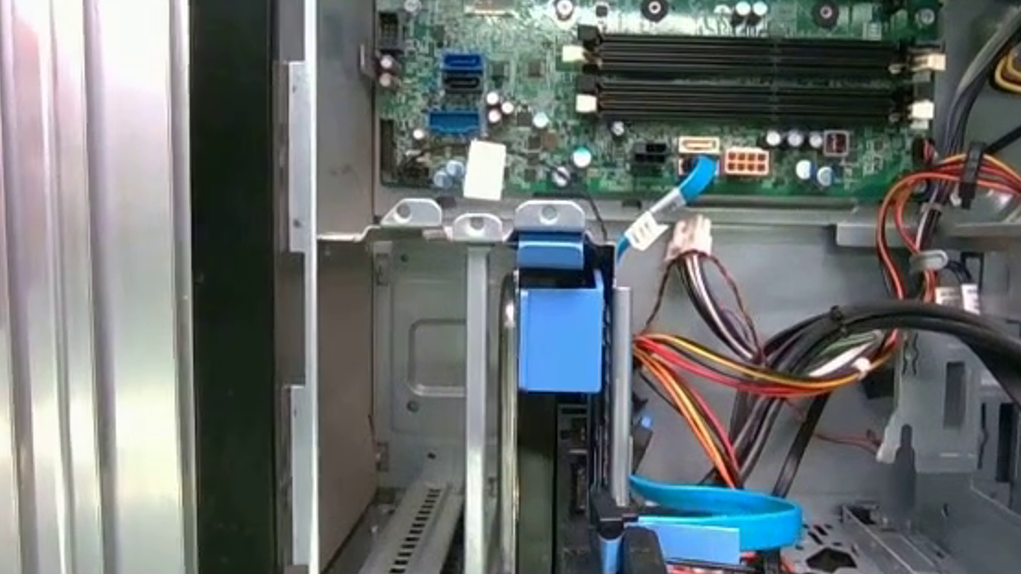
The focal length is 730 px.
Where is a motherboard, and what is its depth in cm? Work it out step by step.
Pixel: (604, 2)
Endpoints: (380, 9), (939, 15)
Span in pixels = √((939 − 380)² + (15 − 9)²) = 559 px
True span ≈ 24.6 cm
Distance = focal length × true span ÷ span in pixels = 730 × 24.6 ÷ 559 = 32.1 cm
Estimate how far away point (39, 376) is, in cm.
34.6
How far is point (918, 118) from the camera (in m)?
0.303
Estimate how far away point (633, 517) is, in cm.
17.1
